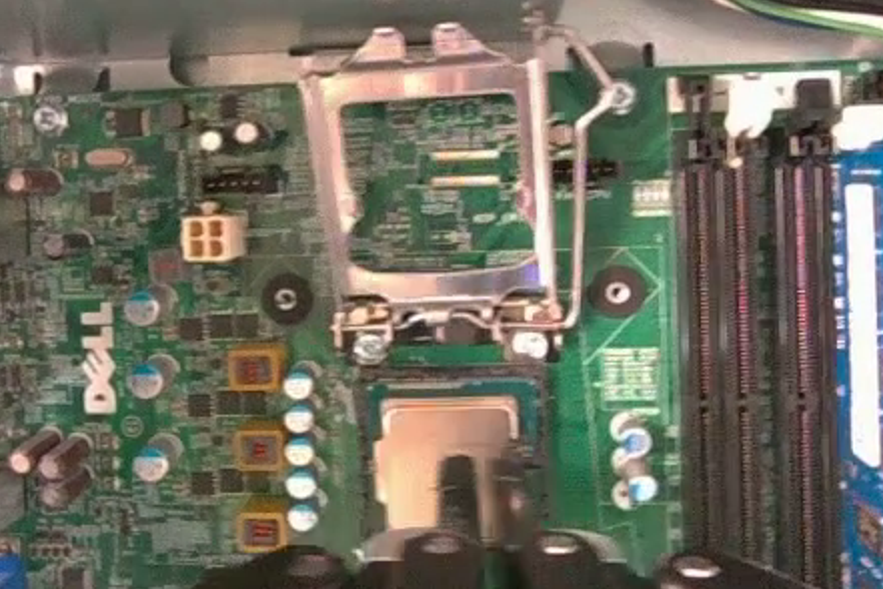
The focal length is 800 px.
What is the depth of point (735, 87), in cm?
15.9
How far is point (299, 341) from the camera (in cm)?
18.3
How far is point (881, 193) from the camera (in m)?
0.145
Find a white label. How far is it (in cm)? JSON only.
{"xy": [861, 199], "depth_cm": 15.1}
